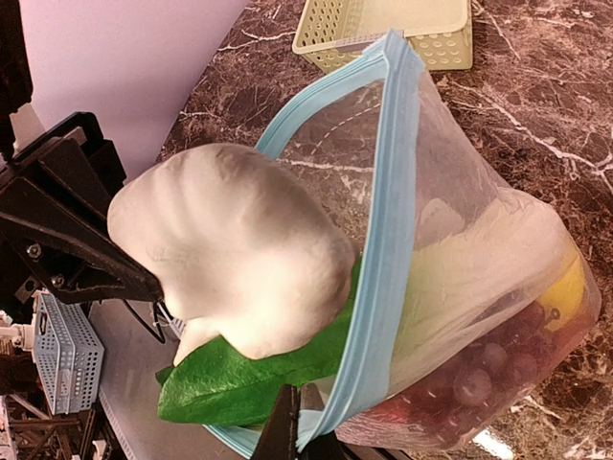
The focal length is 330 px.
> Does pixel x=189, y=63 or pixel x=286, y=27 sit farther from the camera? Format: JSON
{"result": "pixel x=189, y=63"}
> Find the distance between pixel x=224, y=243 and the camera. Measure in m. A rough figure will do. Format: JSON
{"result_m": 0.08}
> What's the depth to pixel x=23, y=172, in m? A rough figure will do. Format: JSON
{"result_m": 0.10}
> distance from pixel x=224, y=243 to pixel x=189, y=63, in m? A rough figure will do. Format: JSON
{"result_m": 0.69}
